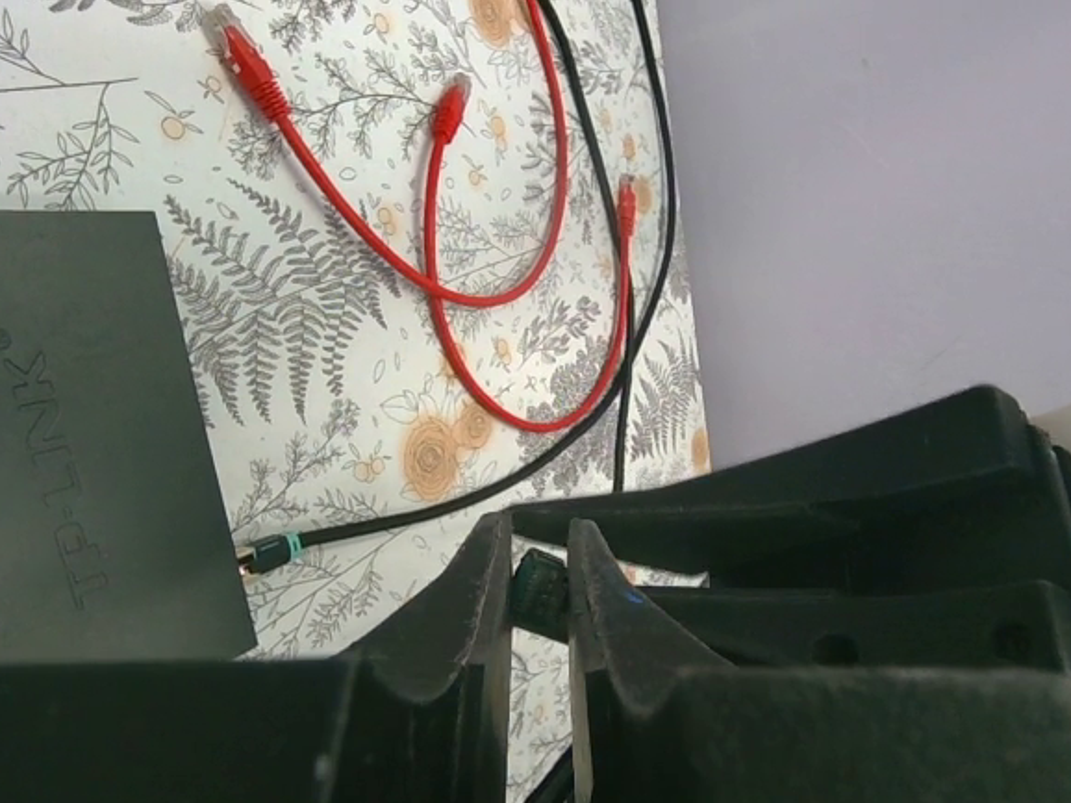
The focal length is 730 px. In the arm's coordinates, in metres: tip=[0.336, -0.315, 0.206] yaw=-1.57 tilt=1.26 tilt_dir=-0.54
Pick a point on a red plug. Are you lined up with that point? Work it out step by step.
Red plug: pixel (447, 114)
Where the gripper would land, going straight down: (129, 519)
Error right in the image ≈ 0.155 m
Error up in the image ≈ 0.209 m
Image right, in the arm's axes = (cos(yaw), sin(yaw)) = (cos(-1.57), sin(-1.57)) = (0.001, -1.000)
Image up, in the arm's axes = (-sin(yaw), cos(yaw)) = (1.000, 0.001)
Move = error right × image right + error up × image up = 0.155 × (0.001, -1.000) + 0.209 × (1.000, 0.001) = (0.209, -0.155) m
Goal = tip + move = (0.336, -0.315) + (0.209, -0.155) = (0.545, -0.470) m
Distance to move = √(0.209² + (-0.155)²) = 0.260 m
Lined up (within 0.02 m)? 0.260 ≥ 0.02, so no
